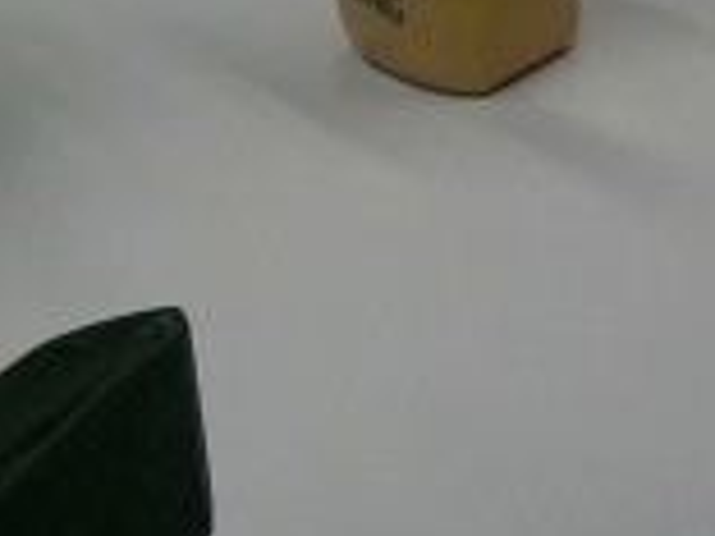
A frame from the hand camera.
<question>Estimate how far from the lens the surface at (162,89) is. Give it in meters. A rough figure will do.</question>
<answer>0.37 m</answer>
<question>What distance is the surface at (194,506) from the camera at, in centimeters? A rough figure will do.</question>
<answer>9 cm</answer>
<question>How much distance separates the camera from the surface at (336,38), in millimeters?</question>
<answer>380 mm</answer>
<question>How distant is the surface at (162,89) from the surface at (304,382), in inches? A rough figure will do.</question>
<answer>7 in</answer>
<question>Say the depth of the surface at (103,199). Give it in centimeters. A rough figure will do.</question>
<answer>32 cm</answer>
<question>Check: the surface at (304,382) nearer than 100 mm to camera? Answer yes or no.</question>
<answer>No</answer>
